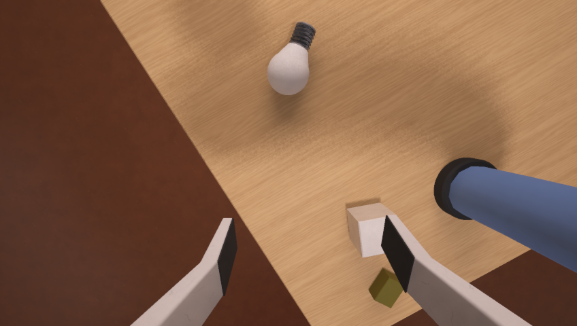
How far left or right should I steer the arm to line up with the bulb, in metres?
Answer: 0.005 m left.
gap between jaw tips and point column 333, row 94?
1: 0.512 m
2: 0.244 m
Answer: 2
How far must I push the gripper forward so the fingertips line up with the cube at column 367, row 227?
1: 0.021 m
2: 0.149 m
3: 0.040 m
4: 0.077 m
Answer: 2
